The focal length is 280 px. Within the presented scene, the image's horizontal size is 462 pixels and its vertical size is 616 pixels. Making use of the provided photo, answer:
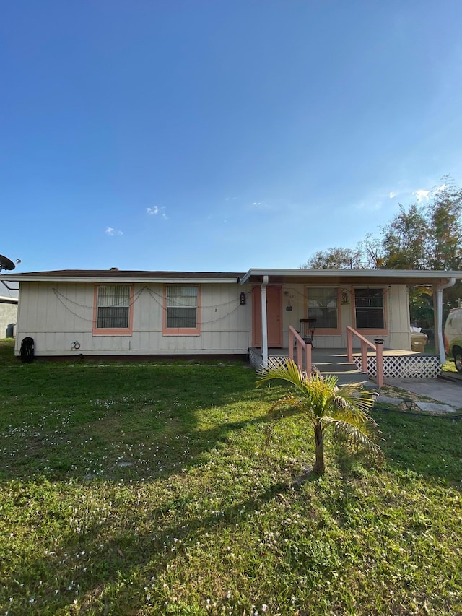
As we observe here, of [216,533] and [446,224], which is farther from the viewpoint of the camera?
[446,224]

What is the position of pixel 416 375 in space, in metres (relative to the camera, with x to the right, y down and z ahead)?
(4.79, 1.74, 7.29)

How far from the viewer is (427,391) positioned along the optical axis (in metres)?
5.79

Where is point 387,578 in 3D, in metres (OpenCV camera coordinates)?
(0.88, 1.51, 1.58)

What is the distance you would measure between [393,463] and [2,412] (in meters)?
5.28

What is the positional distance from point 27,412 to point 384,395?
6107 millimetres

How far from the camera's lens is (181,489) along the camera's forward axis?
237cm

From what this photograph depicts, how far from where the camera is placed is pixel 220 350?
29.5ft

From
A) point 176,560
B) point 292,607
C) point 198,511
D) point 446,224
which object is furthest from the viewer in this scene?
point 446,224

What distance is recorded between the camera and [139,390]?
568 cm

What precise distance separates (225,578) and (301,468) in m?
1.35

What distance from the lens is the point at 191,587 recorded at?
59.0 inches

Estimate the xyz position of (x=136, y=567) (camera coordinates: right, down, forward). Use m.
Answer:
(-0.55, 1.50, 1.63)

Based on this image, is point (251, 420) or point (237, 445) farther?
point (251, 420)

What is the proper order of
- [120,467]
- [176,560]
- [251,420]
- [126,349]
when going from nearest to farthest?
[176,560] < [120,467] < [251,420] < [126,349]

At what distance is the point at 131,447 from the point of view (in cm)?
319

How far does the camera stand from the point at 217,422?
3.94 m

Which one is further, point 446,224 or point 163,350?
point 446,224

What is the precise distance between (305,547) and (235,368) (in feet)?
19.5

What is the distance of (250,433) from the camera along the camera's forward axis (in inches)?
139

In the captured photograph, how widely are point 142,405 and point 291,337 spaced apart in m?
3.68

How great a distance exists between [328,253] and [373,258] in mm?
4900

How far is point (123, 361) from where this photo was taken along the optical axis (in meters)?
8.77
